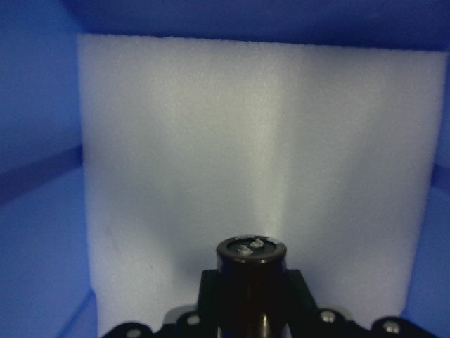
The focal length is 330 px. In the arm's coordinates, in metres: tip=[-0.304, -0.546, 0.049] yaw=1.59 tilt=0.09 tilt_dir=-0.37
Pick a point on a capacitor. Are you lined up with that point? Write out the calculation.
Capacitor: at (251, 267)
Where the gripper would land: (249, 263)
Gap right in the image ≈ -0.001 m
Gap up in the image ≈ 0.026 m
Image right, in the arm's axes = (cos(yaw), sin(yaw)) = (cos(1.59), sin(1.59)) = (-0.019, 1.000)
Image up, in the arm's axes = (-sin(yaw), cos(yaw)) = (-1.000, -0.019)
Move = gap right × image right + gap up × image up = -0.001 × (-0.019, 1.000) + 0.026 × (-1.000, -0.019) = (-0.026, -0.001) m
Target = tip + move = (-0.304, -0.546) + (-0.026, -0.001) = (-0.330, -0.547) m
Length of the move = √((-0.026)² + (-0.001)²) = 0.026 m
Lined up (within 0.02 m)? 0.026 ≥ 0.02, so no
